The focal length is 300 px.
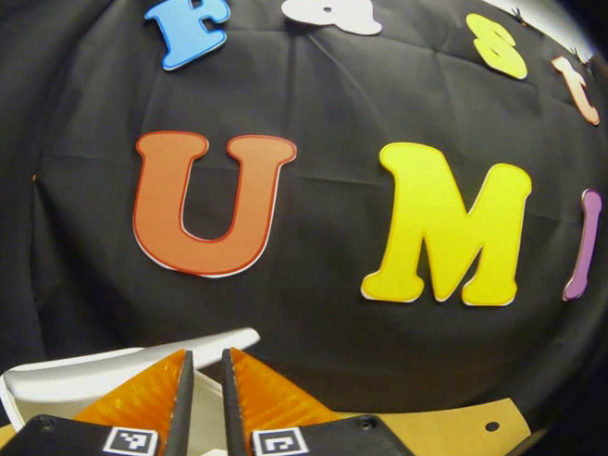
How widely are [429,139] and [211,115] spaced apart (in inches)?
16.40

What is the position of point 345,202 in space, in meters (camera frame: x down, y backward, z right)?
(-0.049, -0.495, 0.071)

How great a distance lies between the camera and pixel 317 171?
19.66 inches

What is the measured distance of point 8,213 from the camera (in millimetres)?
404

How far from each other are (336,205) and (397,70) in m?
0.351

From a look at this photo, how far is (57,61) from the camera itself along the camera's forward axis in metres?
0.441

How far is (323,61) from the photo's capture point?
518 mm

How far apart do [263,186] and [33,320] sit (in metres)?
0.654

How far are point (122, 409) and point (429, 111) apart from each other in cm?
62.5

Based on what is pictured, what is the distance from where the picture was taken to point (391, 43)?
1.685 ft

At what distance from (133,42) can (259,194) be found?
1.891 feet

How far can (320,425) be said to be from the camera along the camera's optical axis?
7.1 cm

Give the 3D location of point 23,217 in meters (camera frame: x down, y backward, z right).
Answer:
(-0.030, -0.440, -0.614)

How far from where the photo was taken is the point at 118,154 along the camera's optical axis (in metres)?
0.497

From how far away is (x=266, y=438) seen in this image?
64 mm

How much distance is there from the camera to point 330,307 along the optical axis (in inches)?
19.10

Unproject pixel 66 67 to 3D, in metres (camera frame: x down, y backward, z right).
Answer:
(-0.491, -0.470, -0.565)

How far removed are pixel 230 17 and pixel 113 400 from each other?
0.797 metres
